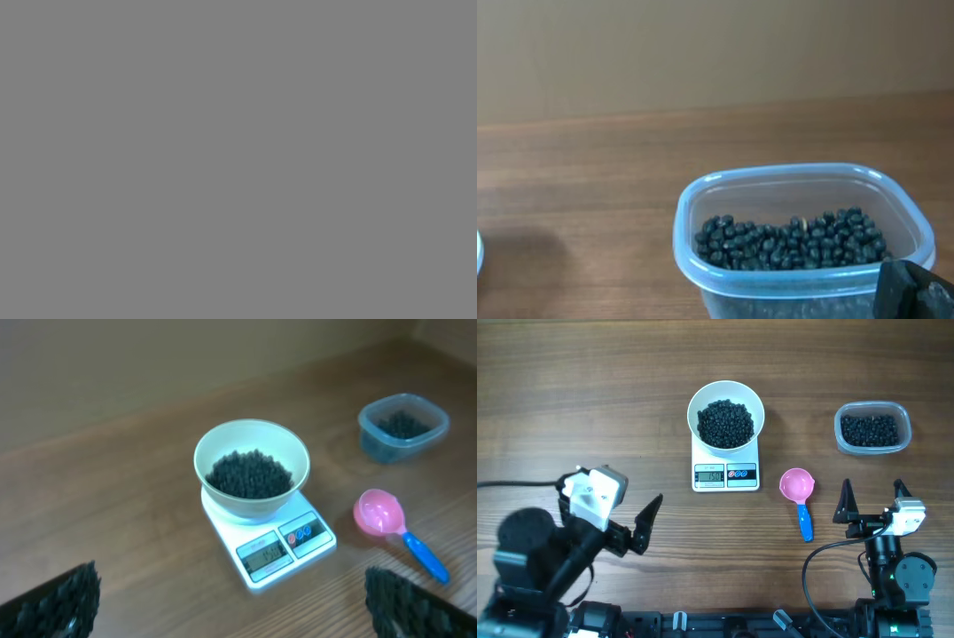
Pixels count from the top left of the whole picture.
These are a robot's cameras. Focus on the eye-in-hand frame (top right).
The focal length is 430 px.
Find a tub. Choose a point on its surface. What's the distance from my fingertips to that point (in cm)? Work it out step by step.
Where the fingertips would meet: pixel (680, 279), depth: about 9.5 cm
Tub: pixel (805, 281), depth: about 23.7 cm
Ahead = object depth - fingertip depth = 23.7 - 9.5 = 14.2 cm
Right of the fingertips: about 6.9 cm
Down from the fingertips: about 5.3 cm
Total distance = sqrt(ahead^2 + right^2 + down^2) = sqrt(14.2^2 + 6.9^2 + 5.3^2) = 16.7 cm
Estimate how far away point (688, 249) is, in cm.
26.7
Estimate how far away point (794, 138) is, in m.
0.530
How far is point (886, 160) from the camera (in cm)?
46.7
